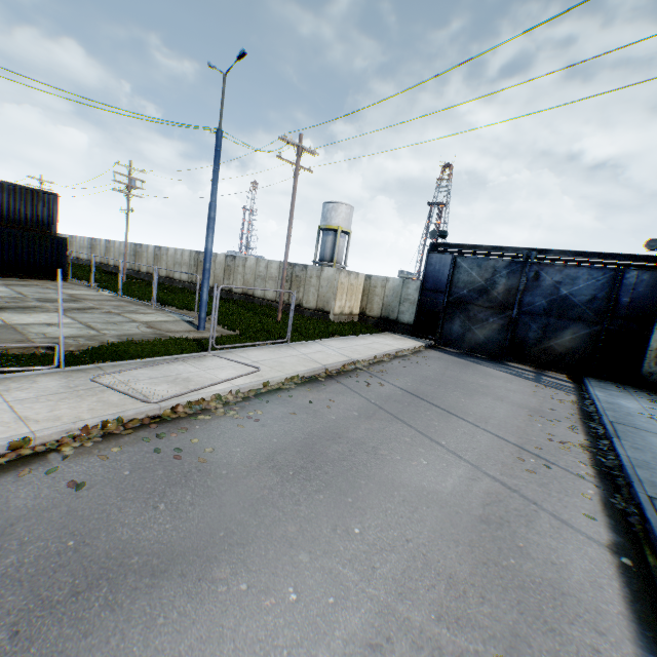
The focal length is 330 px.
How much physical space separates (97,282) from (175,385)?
24.5 m

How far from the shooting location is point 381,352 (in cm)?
1466

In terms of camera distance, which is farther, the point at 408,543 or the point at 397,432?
the point at 397,432

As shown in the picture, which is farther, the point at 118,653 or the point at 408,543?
the point at 408,543

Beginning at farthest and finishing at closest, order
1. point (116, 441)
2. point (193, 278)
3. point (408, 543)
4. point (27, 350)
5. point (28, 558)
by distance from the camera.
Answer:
1. point (193, 278)
2. point (27, 350)
3. point (116, 441)
4. point (408, 543)
5. point (28, 558)

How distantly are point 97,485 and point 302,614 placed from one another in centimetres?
307

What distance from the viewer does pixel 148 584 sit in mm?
3074

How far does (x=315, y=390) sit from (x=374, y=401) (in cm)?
162

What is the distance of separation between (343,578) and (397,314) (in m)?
19.5

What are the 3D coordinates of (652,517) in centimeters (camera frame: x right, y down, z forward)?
(496, 290, 504)

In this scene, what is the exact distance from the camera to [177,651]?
8.49 feet

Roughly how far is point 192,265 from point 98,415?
1028 inches

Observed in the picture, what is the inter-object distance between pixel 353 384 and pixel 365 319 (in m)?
13.6

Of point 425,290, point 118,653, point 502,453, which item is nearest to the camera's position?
point 118,653

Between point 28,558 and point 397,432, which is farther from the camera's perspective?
point 397,432

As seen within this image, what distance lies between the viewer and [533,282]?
1773cm

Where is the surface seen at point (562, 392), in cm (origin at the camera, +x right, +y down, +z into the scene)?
(933, 256, 1312)

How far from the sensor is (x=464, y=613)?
326 centimetres

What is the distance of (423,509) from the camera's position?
15.5 ft

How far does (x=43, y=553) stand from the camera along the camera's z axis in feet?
10.6

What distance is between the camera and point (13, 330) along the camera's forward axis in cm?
973

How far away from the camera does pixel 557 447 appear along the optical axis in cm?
769

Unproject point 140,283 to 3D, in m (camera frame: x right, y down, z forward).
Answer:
(-16.40, -3.89, 28.59)
